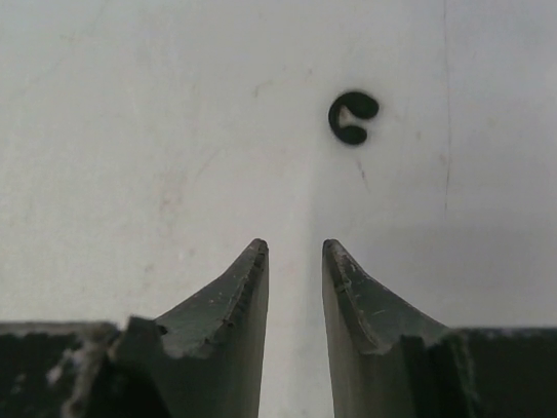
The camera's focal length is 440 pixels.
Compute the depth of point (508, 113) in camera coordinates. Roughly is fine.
Roughly 9 inches from the viewpoint.
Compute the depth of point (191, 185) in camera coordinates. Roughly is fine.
Roughly 8 inches from the viewpoint.
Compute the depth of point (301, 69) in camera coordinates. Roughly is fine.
Roughly 8 inches from the viewpoint.
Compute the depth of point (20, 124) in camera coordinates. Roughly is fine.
Roughly 7 inches from the viewpoint.
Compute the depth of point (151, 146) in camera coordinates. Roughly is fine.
Roughly 8 inches from the viewpoint.
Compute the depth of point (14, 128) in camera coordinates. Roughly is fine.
Roughly 7 inches from the viewpoint.
